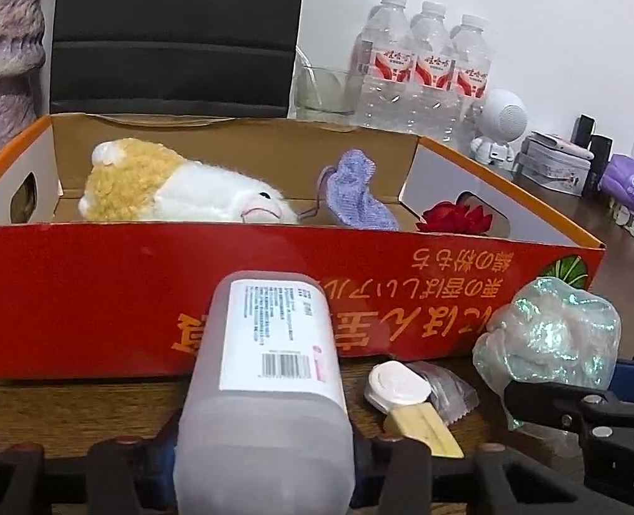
Query: How far back from the lens is point <276, 380>, in centimetres?
Result: The camera sees point <276, 380> at a depth of 10.5 centimetres.
Query: Checking: how far is point <224, 103> from my camera right now, in centimetres?
Result: The depth of point <224, 103> is 46.8 centimetres.
Query: When you look at this picture and think about how far things are from the camera, which would you say is nearer, point <359, 377> or point <32, 276>?
Result: Of the two, point <359, 377> and point <32, 276>, the one nearest the camera is point <32, 276>.
